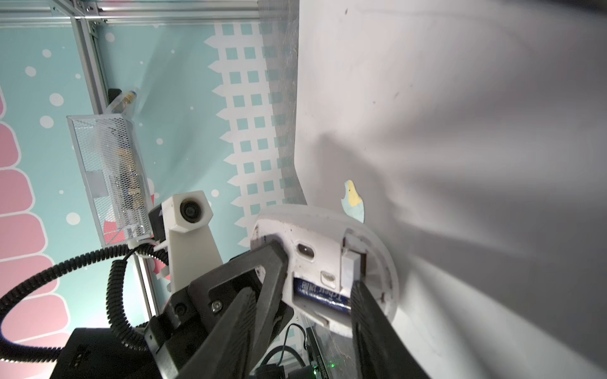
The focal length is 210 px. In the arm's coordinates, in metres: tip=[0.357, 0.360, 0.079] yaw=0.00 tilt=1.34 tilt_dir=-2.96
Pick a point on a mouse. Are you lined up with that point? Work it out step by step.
Mouse: at (315, 236)
Spot straight below the gripper: (382, 284)
Error right in the picture ≈ -0.027 m
Error up in the picture ≈ 0.010 m
Picture right, in the arm's axes = (cos(yaw), sin(yaw)) = (cos(0.00), sin(0.00)) = (1.000, 0.000)
Picture up, in the arm's axes = (-sin(yaw), cos(yaw)) = (0.000, 1.000)
Move = error right * picture right + error up * picture up = -0.027 * (1.000, 0.000) + 0.010 * (0.000, 1.000) = (-0.027, 0.010) m
Goal = tip + move = (0.357, 0.360) + (-0.027, 0.010) = (0.330, 0.370) m
Length of the move = sqrt((-0.027)^2 + 0.010^2) = 0.029 m
Lined up (within 0.02 m)? 0.029 >= 0.02, so no
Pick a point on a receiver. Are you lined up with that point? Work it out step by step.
Receiver: at (351, 267)
Spot straight below the gripper: (382, 284)
Error right in the picture ≈ -0.007 m
Error up in the picture ≈ 0.007 m
Picture right, in the arm's axes = (cos(yaw), sin(yaw)) = (cos(0.00), sin(0.00)) = (1.000, 0.000)
Picture up, in the arm's axes = (-sin(yaw), cos(yaw)) = (0.000, 1.000)
Move = error right * picture right + error up * picture up = -0.007 * (1.000, 0.000) + 0.007 * (0.000, 1.000) = (-0.007, 0.007) m
Goal = tip + move = (0.357, 0.360) + (-0.007, 0.007) = (0.350, 0.367) m
Length of the move = sqrt((-0.007)^2 + 0.007^2) = 0.010 m
Lined up (within 0.02 m)? 0.010 < 0.02, so yes
